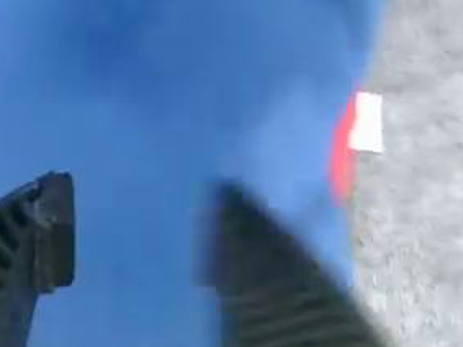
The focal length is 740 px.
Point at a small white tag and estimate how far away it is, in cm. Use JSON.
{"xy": [367, 133], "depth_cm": 20.8}
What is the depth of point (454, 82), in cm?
20.9
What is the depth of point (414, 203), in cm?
21.4
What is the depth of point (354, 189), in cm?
21.1
